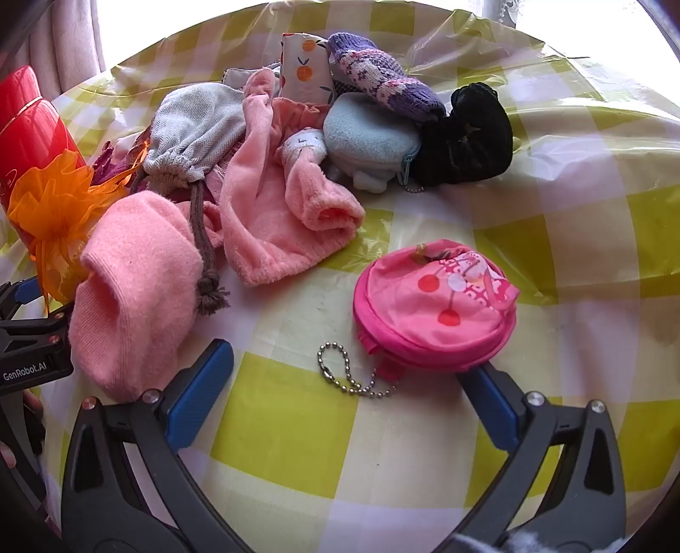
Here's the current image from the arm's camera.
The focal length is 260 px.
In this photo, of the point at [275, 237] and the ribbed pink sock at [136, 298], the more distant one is the point at [275, 237].
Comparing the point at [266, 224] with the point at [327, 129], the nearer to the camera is the point at [266, 224].
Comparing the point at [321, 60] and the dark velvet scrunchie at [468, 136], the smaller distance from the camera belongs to the dark velvet scrunchie at [468, 136].
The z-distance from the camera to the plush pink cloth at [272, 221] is 0.14 meters.
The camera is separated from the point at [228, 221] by 0.12 meters.
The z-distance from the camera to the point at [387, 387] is 0.10 meters.
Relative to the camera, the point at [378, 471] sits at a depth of 0.08 meters.
